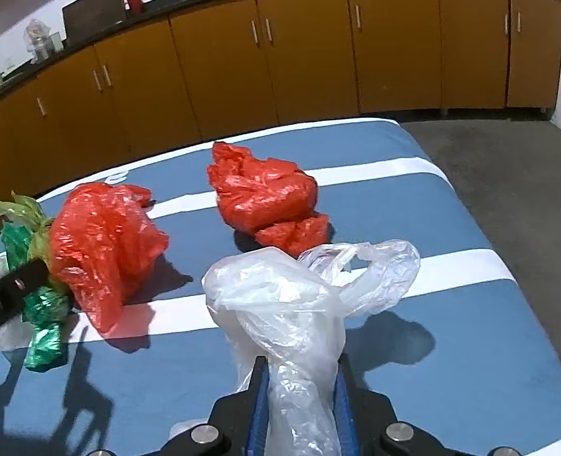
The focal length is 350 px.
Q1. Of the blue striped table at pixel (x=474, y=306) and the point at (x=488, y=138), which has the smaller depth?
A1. The blue striped table at pixel (x=474, y=306).

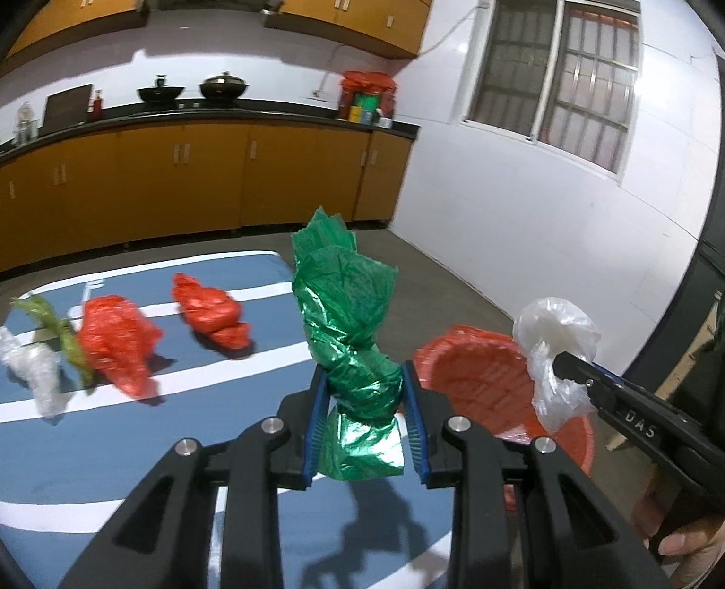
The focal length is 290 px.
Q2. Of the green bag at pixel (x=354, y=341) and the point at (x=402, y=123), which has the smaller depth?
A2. The green bag at pixel (x=354, y=341).

